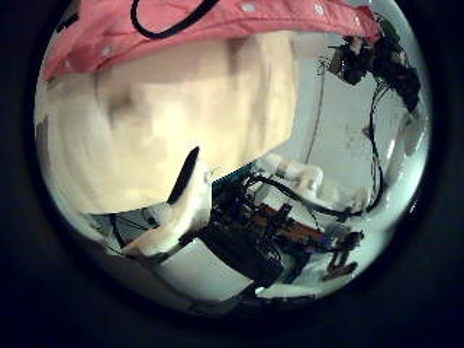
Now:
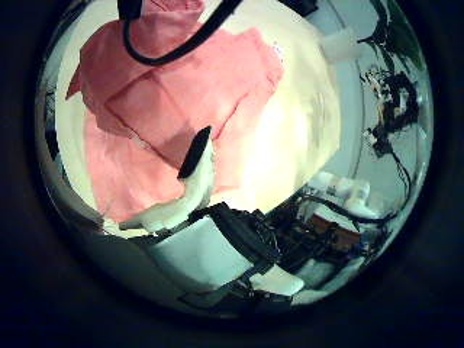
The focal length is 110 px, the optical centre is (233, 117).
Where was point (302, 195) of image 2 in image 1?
[250, 175]
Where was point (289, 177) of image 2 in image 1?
[236, 145]
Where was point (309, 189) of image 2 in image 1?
[257, 169]
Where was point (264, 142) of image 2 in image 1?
[214, 93]
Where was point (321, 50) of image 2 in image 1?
[291, 44]
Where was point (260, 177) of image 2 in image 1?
[204, 132]
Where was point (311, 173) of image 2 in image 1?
[260, 150]
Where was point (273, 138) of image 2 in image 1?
[224, 93]
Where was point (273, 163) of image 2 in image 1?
[220, 120]
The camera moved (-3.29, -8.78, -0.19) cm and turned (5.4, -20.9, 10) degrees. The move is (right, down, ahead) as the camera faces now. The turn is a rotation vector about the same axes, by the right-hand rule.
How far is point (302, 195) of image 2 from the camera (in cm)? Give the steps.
Same point in image 1: (250, 175)
Lens distortion: too large to triangulate
Depth ≈ 41.0 cm
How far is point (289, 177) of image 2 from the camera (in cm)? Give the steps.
Same point in image 1: (236, 145)
Lens distortion: too large to triangulate
Depth ≈ 29.7 cm
